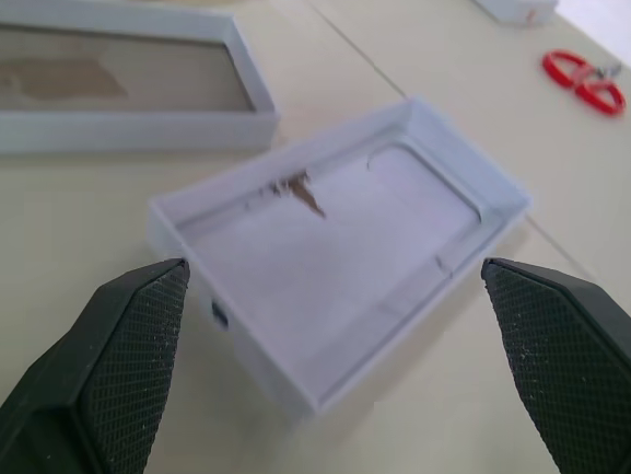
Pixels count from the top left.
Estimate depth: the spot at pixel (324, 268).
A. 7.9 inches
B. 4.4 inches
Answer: A.
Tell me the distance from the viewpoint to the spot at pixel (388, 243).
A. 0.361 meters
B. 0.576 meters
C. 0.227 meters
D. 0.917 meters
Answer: C.
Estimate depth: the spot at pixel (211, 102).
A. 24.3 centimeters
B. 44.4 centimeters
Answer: A.
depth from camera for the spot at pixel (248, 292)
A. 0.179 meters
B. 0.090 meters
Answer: A.
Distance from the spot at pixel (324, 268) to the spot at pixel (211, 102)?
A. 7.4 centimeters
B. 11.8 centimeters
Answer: B.
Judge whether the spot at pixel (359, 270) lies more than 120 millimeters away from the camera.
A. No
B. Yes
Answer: B.
